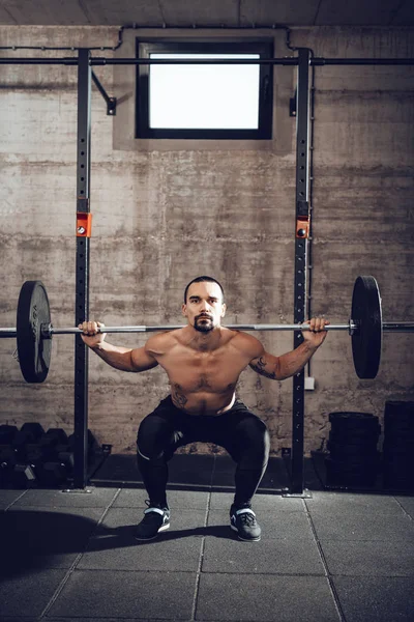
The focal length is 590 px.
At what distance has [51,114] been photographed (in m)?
4.09

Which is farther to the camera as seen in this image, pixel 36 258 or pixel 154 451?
pixel 36 258

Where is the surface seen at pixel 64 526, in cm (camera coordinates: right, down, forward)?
(-68, 102, 280)

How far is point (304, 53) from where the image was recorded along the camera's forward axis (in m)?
3.19

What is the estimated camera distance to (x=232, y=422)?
9.62ft

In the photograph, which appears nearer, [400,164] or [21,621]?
[21,621]

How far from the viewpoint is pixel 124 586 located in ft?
7.27

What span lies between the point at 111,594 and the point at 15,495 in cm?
126

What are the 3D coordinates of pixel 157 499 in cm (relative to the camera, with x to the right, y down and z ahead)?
(-24, 90, 283)

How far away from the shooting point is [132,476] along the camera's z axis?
11.9 ft

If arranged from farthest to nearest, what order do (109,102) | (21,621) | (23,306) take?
(109,102), (23,306), (21,621)

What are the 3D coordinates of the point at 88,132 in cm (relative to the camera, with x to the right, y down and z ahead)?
(-66, -99, 329)

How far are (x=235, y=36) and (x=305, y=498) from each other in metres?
3.01

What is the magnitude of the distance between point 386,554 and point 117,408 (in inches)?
85.4

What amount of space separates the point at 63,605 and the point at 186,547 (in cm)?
65

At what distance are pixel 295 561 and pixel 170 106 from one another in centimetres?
304

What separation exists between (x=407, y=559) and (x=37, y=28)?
393 cm

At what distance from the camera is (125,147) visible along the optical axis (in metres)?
4.09

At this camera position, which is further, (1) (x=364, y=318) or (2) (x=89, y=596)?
(1) (x=364, y=318)

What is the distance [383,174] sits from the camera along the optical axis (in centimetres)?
405

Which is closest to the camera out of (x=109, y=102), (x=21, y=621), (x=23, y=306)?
(x=21, y=621)

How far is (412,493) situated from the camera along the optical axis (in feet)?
10.9

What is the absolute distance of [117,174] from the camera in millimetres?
4102
